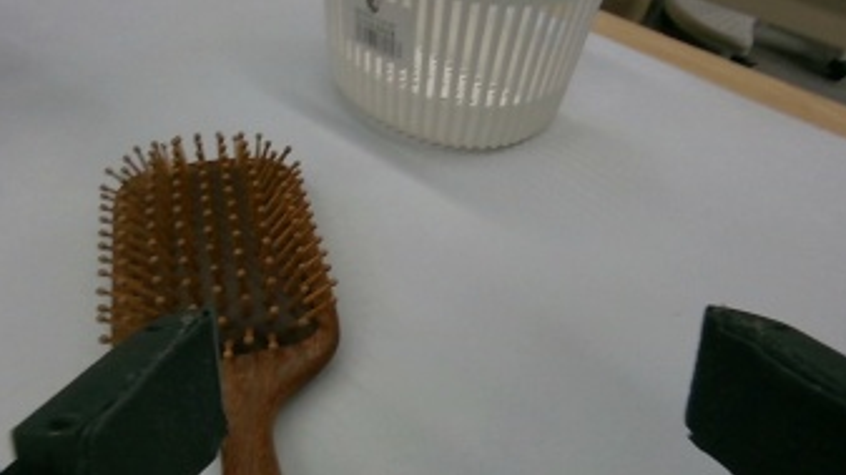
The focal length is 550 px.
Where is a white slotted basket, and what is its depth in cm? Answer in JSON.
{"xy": [450, 64], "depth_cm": 26.4}
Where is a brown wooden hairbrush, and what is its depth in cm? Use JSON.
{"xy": [212, 242], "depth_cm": 22.5}
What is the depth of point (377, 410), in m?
0.20
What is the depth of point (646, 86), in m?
0.37
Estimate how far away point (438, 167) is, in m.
0.30
